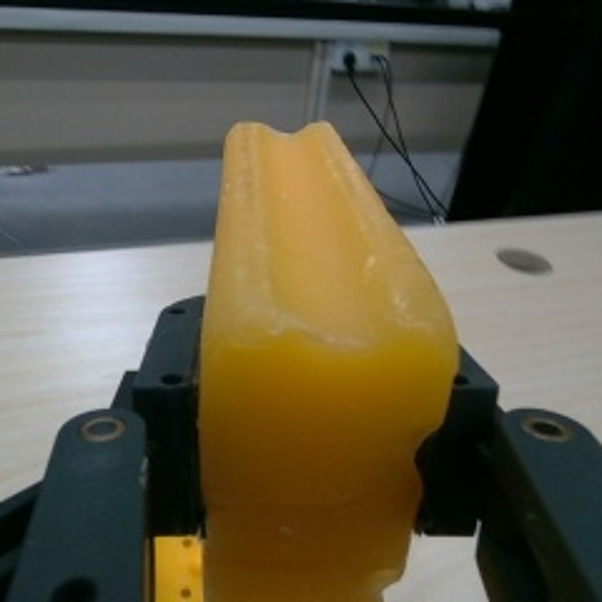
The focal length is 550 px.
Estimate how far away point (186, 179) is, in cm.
230.4
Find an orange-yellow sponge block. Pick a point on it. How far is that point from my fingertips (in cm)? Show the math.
Where the fingertips would meet: pixel (292, 337), depth ≈ 11.4 cm
Orange-yellow sponge block: pixel (332, 352), depth ≈ 6.5 cm
Ahead = object depth - fingertip depth = 6.5 - 11.4 = -4.9 cm
Right of the fingertips ≈ 0.1 cm
Down from the fingertips ≈ -0.1 cm
Straight-line distance = √(ahead² + right² + down²) = √((-4.9)² + 0.1² + (-0.1)²) = 4.9 cm
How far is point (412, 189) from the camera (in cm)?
199.0
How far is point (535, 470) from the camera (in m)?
0.06
